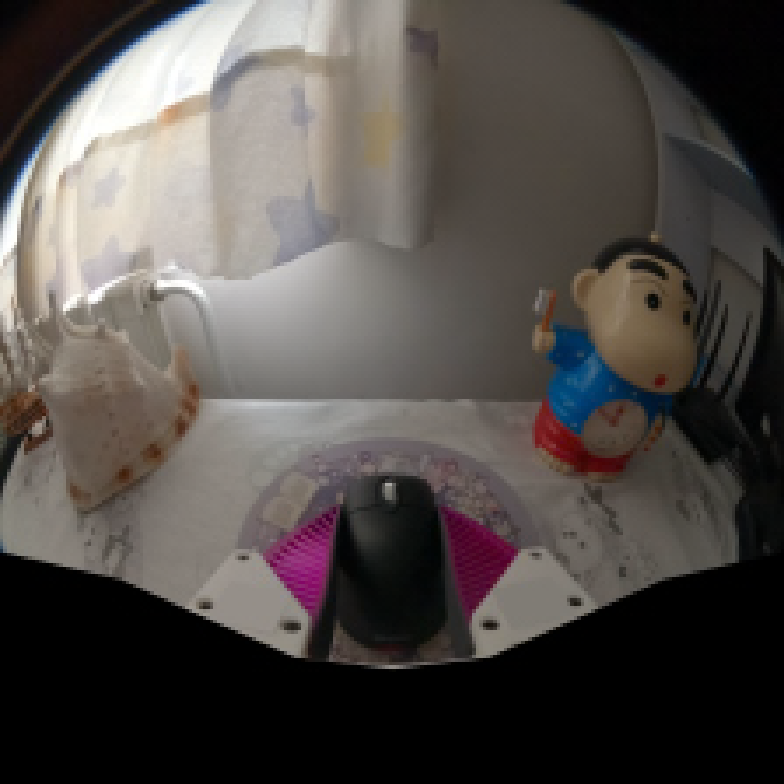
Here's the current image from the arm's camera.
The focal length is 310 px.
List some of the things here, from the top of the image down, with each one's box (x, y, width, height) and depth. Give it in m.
cartoon boy figurine clock: [532, 234, 164, 246]; 0.192 m
round purple floral mat: [238, 441, 304, 112]; 0.237 m

